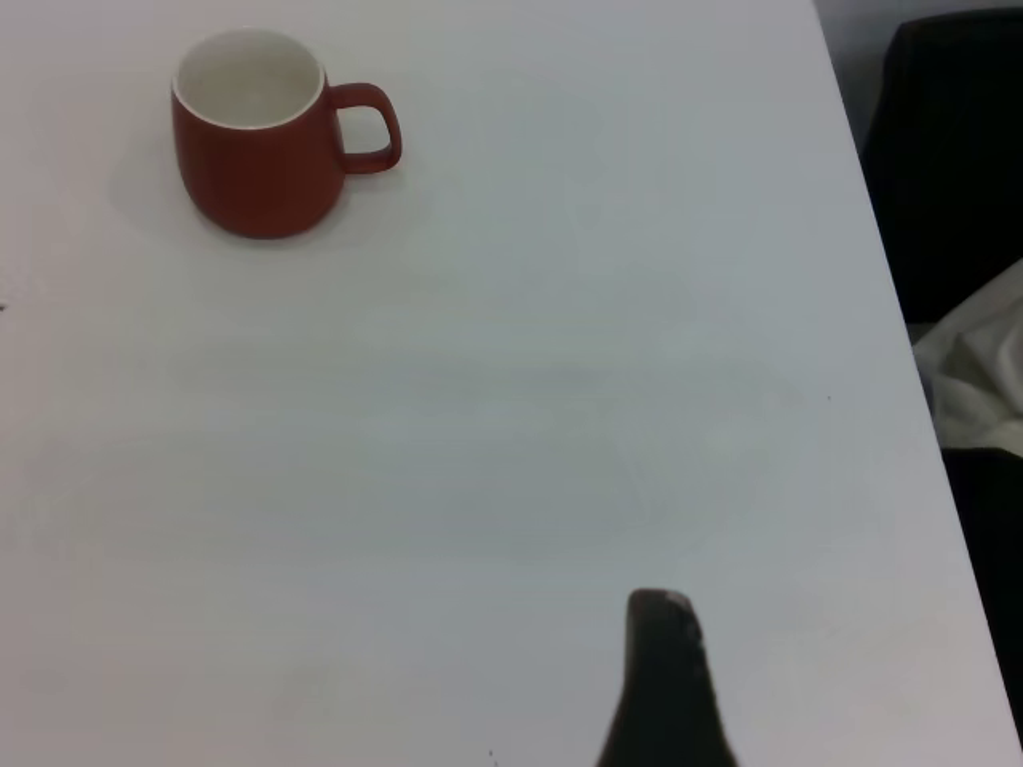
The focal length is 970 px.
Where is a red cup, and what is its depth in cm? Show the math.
Pixel: (264, 163)
Edges: (186, 185), (326, 82)
Apparent size = √((326 − 186)² + (185 − 82)²) = 174 px
Physical size ≈ 10.6 cm
Distance = focal length × physical size ÷ apparent size = 970 × 10.6 ÷ 174 = 59.1 cm
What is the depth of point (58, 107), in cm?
63.1
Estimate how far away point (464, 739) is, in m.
0.452
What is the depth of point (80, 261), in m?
0.571
